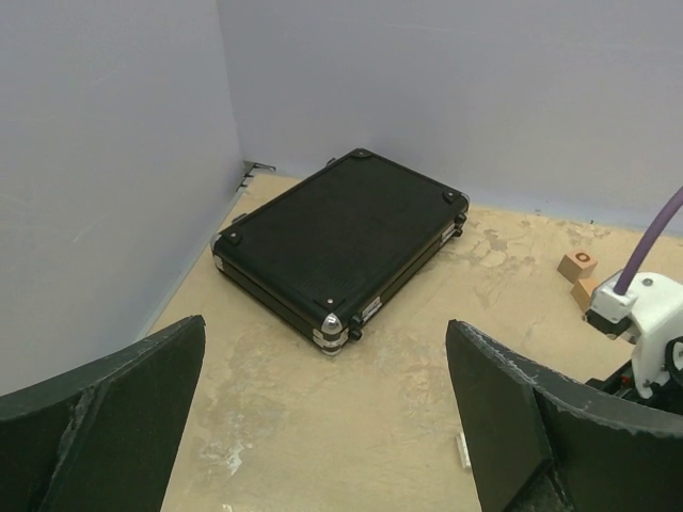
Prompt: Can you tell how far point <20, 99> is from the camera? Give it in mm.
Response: About 324 millimeters

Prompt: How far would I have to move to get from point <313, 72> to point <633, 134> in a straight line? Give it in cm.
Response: About 45.5 centimeters

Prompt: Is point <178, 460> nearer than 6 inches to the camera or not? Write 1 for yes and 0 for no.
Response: 0

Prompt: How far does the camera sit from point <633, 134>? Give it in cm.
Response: About 56.0 centimeters

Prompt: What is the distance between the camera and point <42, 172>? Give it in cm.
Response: About 35.2 centimeters

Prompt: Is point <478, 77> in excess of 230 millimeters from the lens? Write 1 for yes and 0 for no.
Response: 1

